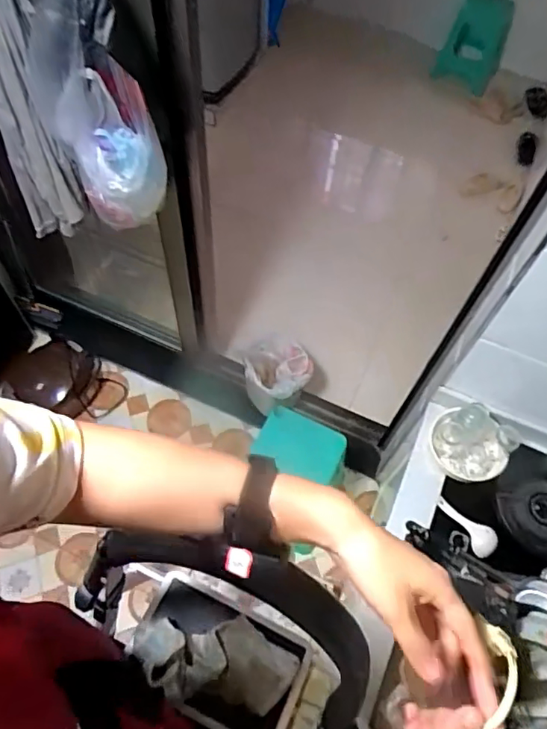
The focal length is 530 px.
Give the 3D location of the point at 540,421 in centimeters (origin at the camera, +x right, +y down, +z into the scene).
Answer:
(68.0, 14.5, 133.2)

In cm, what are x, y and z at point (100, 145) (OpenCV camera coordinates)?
(-38.7, -49.0, 118.8)

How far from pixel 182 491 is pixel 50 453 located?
3.70 inches

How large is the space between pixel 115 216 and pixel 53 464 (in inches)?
41.46

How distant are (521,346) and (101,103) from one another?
1.06 metres

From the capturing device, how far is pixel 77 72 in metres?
1.08

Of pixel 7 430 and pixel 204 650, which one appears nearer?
pixel 7 430

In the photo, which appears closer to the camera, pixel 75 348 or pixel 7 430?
pixel 7 430

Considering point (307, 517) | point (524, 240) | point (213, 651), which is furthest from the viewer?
point (524, 240)

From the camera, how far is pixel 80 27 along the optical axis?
0.99 m

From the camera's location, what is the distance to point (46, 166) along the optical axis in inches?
51.83

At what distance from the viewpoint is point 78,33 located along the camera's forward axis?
1.00 metres

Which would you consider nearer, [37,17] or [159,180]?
[37,17]

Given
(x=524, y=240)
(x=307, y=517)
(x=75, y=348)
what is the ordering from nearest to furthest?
(x=307, y=517), (x=524, y=240), (x=75, y=348)

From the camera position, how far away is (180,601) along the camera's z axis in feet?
2.90

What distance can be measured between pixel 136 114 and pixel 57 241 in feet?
3.03

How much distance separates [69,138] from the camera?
1.25 m

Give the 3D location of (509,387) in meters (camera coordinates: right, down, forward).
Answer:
(0.577, 0.057, 1.280)

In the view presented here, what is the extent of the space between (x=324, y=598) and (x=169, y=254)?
1.45 m

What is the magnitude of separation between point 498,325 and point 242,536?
913 mm

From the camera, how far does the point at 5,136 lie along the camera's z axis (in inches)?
50.83

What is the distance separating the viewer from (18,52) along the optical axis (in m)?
1.11

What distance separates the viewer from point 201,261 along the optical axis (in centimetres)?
185.2
